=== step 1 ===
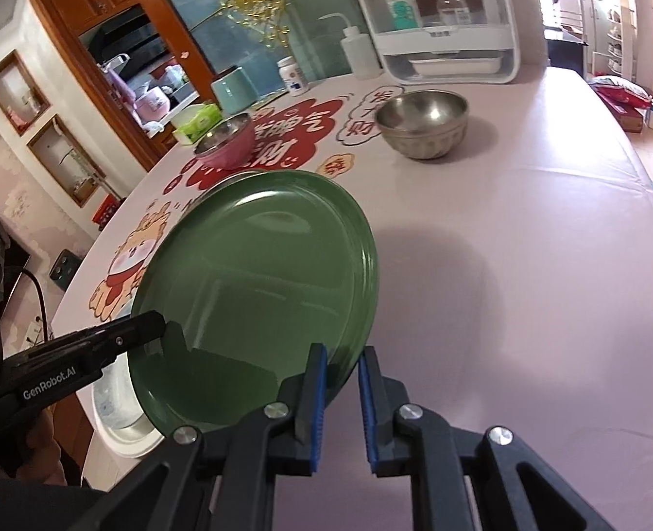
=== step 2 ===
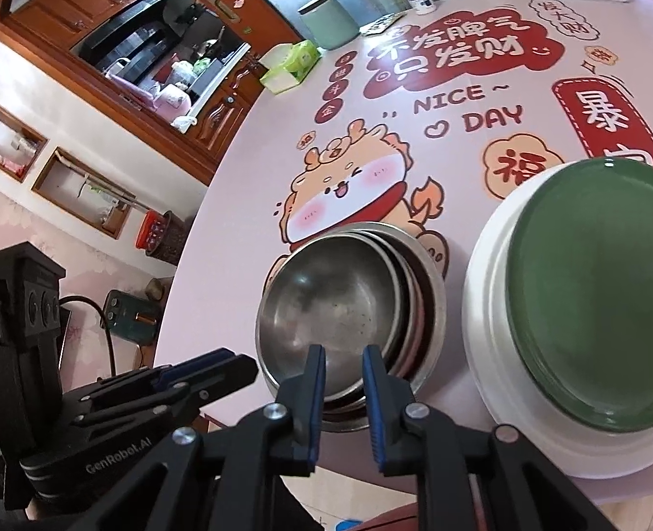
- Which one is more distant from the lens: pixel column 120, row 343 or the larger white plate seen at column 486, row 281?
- Of pixel column 120, row 343 and the larger white plate seen at column 486, row 281, the camera is farther from pixel column 120, row 343.
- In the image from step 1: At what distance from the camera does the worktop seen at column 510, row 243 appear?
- The worktop seen at column 510, row 243 lies at roughly 0.22 m from the camera.
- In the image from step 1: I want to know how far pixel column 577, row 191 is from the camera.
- The camera sees pixel column 577, row 191 at a depth of 0.21 m.
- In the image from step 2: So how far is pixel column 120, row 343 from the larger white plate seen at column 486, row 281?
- The estimated distance from the larger white plate seen at column 486, row 281 to pixel column 120, row 343 is 1.76 m.
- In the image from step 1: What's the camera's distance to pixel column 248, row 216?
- The distance between the lens and pixel column 248, row 216 is 0.19 m.
